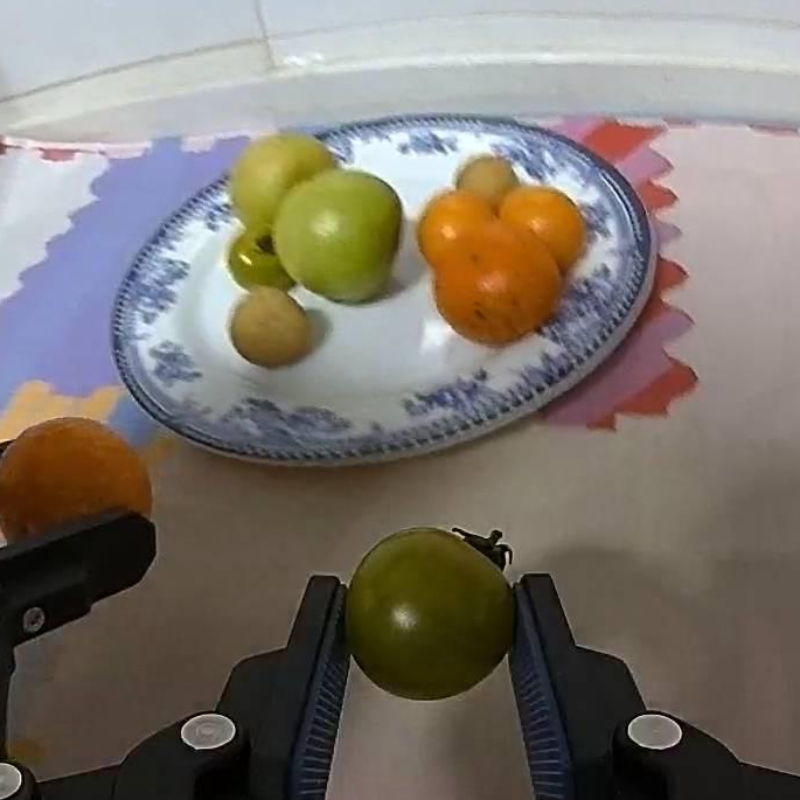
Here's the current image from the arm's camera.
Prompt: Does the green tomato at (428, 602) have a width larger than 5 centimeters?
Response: no

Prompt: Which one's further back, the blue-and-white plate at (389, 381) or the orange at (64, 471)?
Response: That would be the blue-and-white plate.

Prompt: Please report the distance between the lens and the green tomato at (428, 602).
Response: I'd estimate 10.3 centimeters.

